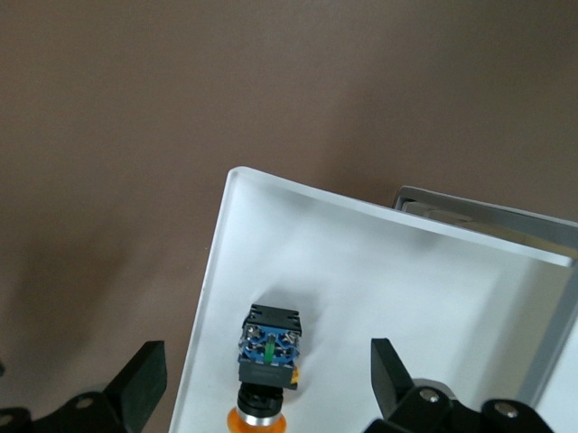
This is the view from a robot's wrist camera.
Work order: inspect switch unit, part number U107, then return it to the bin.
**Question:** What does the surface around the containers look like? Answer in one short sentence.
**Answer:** It is a plain, smooth brown surface.

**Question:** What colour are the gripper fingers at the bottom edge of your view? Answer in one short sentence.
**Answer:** The gripper fingers are black.

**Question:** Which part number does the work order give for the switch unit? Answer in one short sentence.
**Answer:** The part number given is U107.

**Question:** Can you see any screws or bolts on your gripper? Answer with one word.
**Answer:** Yes

**Question:** how much further does the gripper need to advance to be level with the button at 269,362
Answer in centimetres. A rough figure will do.
**Answer:** 4

